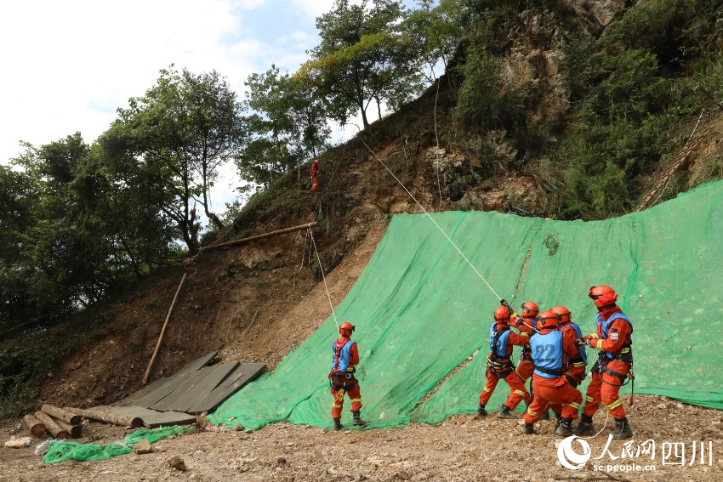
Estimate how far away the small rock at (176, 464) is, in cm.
461.7
